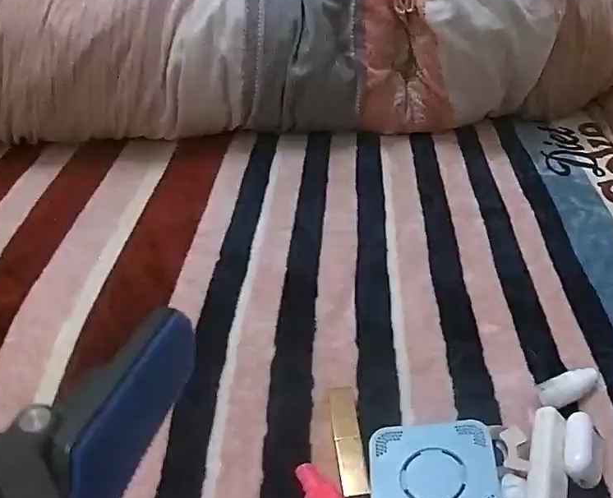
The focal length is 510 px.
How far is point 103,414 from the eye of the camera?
3.25 inches

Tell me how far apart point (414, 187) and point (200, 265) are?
264mm

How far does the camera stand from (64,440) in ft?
0.243

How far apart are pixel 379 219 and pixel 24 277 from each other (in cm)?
38.7

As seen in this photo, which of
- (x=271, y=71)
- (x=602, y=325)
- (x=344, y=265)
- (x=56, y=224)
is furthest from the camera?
(x=271, y=71)

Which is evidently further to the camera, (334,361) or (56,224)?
(56,224)

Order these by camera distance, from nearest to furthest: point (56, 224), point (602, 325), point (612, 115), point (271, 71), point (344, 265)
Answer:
point (602, 325) < point (344, 265) < point (56, 224) < point (271, 71) < point (612, 115)

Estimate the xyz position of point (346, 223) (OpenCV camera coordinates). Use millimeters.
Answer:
(43, -28, 539)

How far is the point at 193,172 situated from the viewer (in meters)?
0.617

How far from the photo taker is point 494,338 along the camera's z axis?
1.326 feet

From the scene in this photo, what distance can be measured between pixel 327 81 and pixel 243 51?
0.367ft

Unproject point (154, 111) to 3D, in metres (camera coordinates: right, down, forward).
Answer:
(-0.200, -0.166, 0.609)

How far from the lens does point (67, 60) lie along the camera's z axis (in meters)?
0.548

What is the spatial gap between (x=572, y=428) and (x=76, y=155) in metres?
0.654

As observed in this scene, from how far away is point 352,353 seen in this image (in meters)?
0.404

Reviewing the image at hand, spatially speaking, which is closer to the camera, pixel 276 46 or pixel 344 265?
pixel 344 265

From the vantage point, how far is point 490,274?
46.5 cm

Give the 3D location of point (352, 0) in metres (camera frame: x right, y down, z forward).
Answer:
(0.049, -0.300, 0.559)

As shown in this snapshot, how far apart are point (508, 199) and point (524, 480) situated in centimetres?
35.6

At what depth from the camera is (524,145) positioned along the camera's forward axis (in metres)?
0.644

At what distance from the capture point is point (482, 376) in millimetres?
376

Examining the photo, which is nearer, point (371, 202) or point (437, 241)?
point (437, 241)

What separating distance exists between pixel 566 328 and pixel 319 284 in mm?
227
